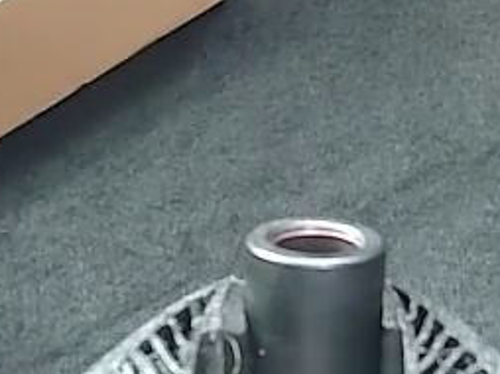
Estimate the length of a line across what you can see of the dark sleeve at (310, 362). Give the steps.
Actual span ≈ 1.9 cm
Edges: (244, 356), (382, 370)
Span in the image = √((382 - 244)² + (370 - 356)²) = 139 px
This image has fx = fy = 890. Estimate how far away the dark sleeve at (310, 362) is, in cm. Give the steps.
Depth = focal length · actual span / span in the image = 890 · 1.9 / 139 = 12.2 cm
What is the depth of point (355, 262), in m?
0.120
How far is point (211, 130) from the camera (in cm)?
26.2
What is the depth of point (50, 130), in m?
0.285
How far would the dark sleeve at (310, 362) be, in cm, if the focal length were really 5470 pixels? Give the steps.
Depth = focal length · actual span / span in the image = 5470 · 1.9 / 139 = 74.8 cm
